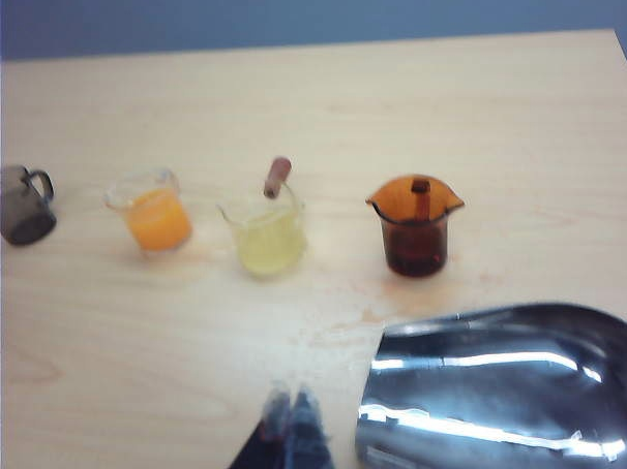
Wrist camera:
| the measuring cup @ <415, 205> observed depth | 0.360 metres |
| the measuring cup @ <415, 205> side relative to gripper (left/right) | right |
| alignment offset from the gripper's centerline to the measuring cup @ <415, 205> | 0.064 metres right; 0.097 metres down |
